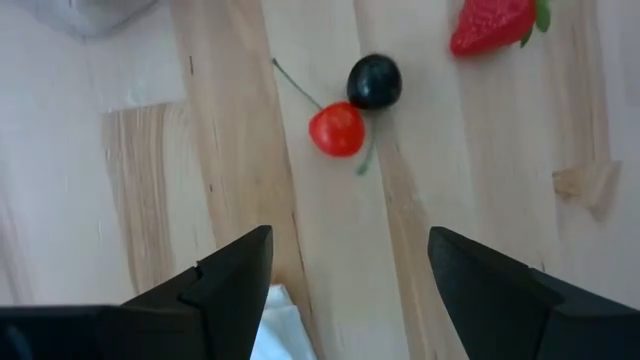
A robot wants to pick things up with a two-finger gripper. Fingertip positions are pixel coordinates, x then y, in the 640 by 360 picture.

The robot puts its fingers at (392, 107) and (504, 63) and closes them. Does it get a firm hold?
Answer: No

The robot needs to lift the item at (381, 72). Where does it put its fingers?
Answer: [[315, 77], [390, 141]]

